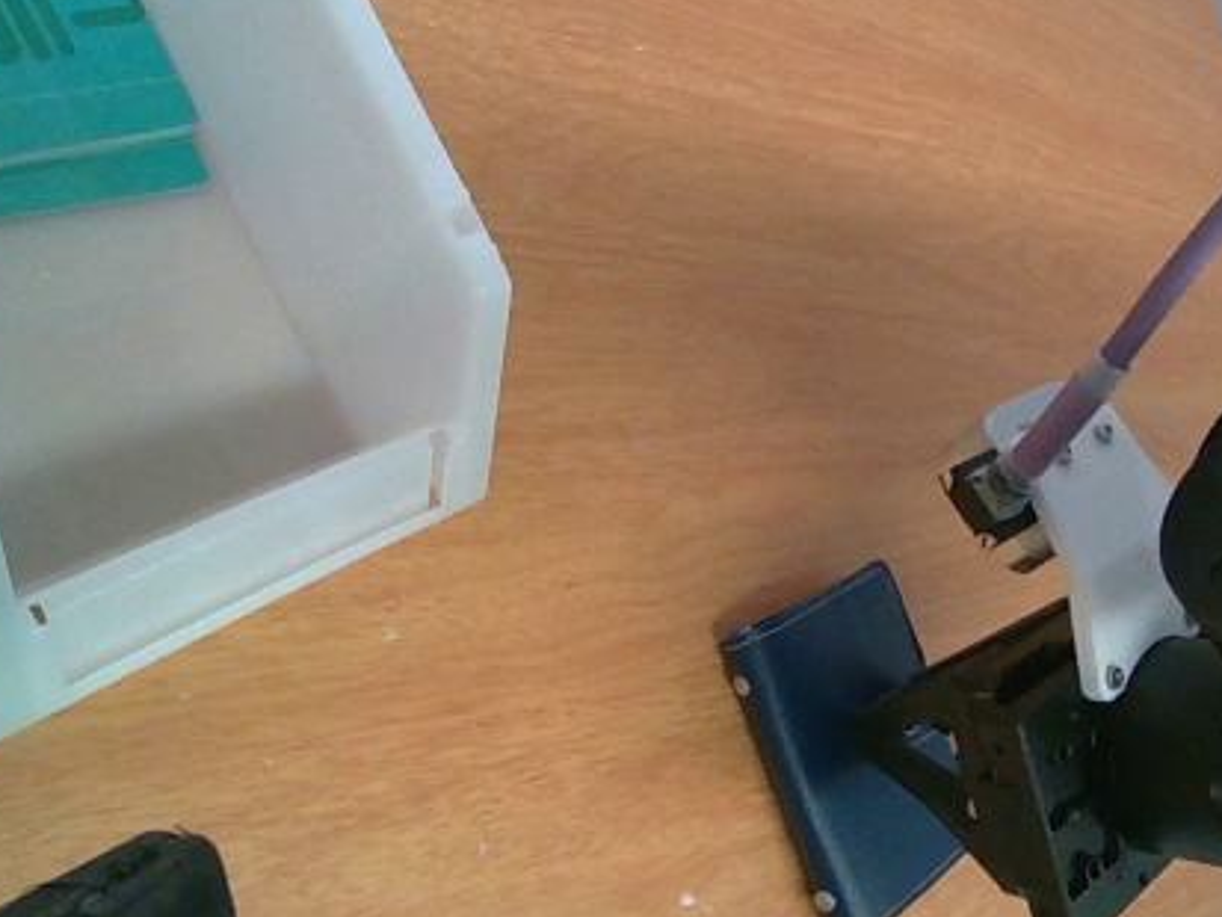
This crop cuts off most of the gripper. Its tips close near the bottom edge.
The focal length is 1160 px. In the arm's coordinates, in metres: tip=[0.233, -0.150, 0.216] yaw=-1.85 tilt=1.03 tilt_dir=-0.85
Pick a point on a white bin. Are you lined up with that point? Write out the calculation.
White bin: at (377, 176)
Where the gripper would land if lowered straight down: (97, 903)
Gap right in the image ≈ 0.011 m
Gap up in the image ≈ 0.153 m
Image right, in the arm's axes = (cos(yaw), sin(yaw)) = (cos(-1.85), sin(-1.85)) = (-0.276, -0.961)
Image up, in the arm's axes = (-sin(yaw), cos(yaw)) = (0.961, -0.276)
Move = gap right × image right + gap up × image up = 0.011 × (-0.276, -0.961) + 0.153 × (0.961, -0.276) = (0.144, -0.053) m
Goal = tip + move = (0.233, -0.150) + (0.144, -0.053) = (0.377, -0.203) m
Distance to move = √(0.144² + (-0.053)²) = 0.153 m
Lined up (within 0.02 m)? 0.153 ≥ 0.02, so no
